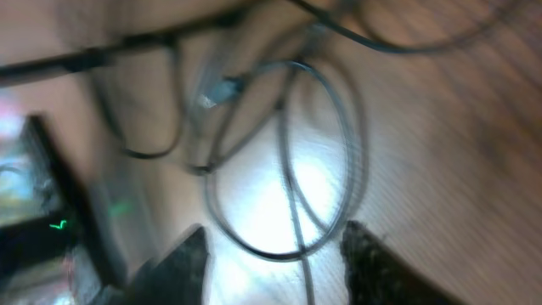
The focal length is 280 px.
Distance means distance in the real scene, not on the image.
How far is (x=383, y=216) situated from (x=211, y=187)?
149 millimetres

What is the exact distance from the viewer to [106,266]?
0.356m

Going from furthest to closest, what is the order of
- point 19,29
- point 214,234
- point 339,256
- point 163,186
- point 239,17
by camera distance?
point 19,29 → point 163,186 → point 214,234 → point 239,17 → point 339,256

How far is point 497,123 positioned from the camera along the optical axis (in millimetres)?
148

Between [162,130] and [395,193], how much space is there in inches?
8.80

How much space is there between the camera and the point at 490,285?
0.515 ft

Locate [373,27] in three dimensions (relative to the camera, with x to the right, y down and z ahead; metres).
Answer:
(0.065, -0.079, 0.174)

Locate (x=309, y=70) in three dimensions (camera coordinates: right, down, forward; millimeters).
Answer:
(28, -59, 197)

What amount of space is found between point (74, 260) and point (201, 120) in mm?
291

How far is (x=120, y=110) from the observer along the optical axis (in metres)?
0.316

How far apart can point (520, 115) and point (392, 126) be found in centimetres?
6.2

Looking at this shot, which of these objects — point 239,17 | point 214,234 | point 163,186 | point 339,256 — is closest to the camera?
point 339,256

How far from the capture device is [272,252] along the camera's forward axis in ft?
0.753

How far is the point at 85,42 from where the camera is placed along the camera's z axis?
338 mm

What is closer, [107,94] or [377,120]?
[377,120]

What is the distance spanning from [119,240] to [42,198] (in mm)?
184

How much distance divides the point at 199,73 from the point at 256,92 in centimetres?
6.5

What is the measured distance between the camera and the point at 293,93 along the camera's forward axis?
0.205m

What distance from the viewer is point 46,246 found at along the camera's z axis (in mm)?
353

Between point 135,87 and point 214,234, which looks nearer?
point 214,234

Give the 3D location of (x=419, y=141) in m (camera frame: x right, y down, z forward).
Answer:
(0.090, -0.007, 0.168)

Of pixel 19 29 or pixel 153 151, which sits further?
pixel 19 29

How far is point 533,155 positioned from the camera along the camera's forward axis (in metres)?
0.142
